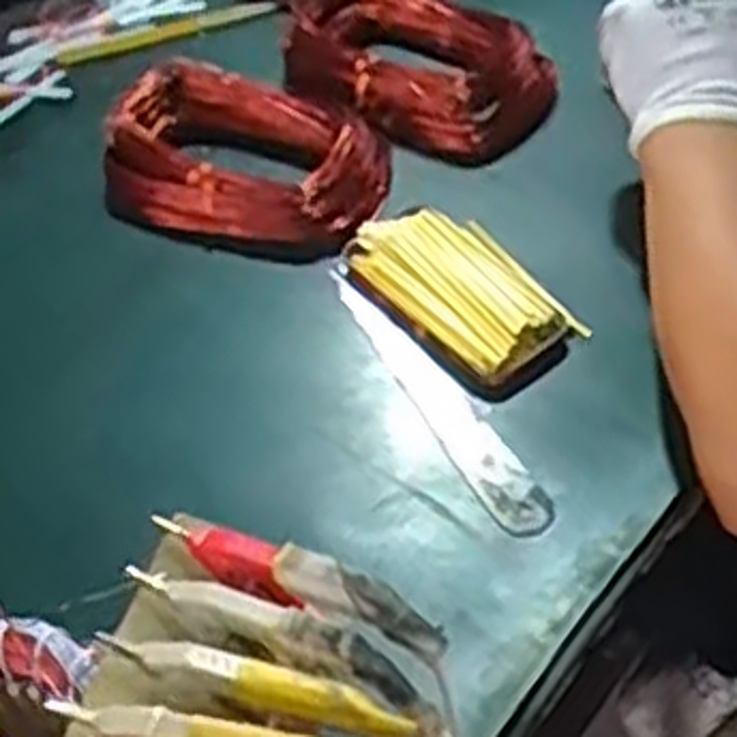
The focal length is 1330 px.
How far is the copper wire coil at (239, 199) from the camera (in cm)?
90.9
